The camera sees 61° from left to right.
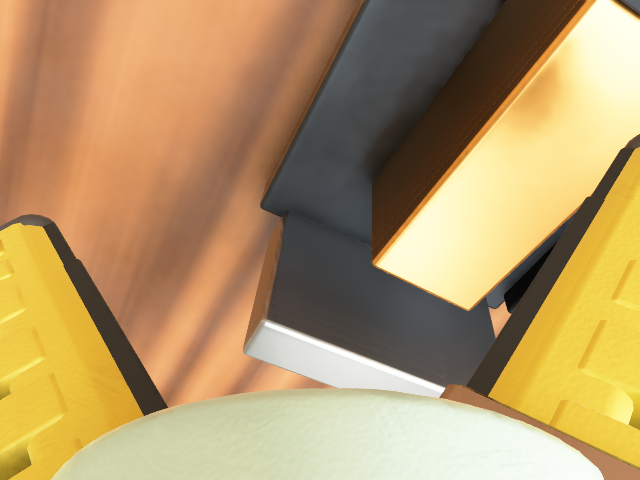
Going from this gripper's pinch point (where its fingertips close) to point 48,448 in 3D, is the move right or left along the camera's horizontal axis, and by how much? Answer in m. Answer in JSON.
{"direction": "left", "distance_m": 0.036}

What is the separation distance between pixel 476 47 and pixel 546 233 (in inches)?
2.48

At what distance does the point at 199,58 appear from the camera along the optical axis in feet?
0.679

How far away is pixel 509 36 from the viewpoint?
15.4 cm

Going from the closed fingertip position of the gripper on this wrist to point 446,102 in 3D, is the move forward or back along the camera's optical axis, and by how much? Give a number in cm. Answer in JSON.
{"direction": "forward", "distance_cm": 5.8}

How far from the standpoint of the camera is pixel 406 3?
0.172 m

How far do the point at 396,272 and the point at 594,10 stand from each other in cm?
9.0

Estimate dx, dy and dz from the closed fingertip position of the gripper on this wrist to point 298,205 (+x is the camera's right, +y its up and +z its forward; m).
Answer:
(-0.011, 0.013, 0.105)

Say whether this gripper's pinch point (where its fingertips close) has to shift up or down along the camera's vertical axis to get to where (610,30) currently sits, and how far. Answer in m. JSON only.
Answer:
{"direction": "up", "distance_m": 0.047}

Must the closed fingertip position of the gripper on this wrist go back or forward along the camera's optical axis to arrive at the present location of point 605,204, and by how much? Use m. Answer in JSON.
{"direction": "back", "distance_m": 0.031}

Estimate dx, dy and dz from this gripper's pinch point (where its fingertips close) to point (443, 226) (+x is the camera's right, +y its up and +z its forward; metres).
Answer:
(0.035, 0.003, 0.045)

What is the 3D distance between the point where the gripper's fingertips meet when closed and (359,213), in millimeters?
107

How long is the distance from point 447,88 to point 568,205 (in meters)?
0.056

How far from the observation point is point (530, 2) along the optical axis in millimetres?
151

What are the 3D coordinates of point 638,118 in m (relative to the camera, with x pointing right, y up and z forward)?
(0.081, 0.031, 0.138)

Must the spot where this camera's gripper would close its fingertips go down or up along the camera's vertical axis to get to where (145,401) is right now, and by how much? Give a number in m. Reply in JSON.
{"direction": "down", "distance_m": 0.023}

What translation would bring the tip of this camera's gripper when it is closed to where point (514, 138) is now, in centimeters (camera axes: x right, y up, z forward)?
(4.9, 2.6, 2.6)

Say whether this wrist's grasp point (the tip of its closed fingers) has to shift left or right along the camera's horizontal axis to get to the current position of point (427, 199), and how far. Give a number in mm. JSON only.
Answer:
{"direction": "right", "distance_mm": 29}

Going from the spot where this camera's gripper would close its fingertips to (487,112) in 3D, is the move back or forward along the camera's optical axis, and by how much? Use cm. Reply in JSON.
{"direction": "forward", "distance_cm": 2.7}

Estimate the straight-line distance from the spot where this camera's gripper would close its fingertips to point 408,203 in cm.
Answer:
5.7
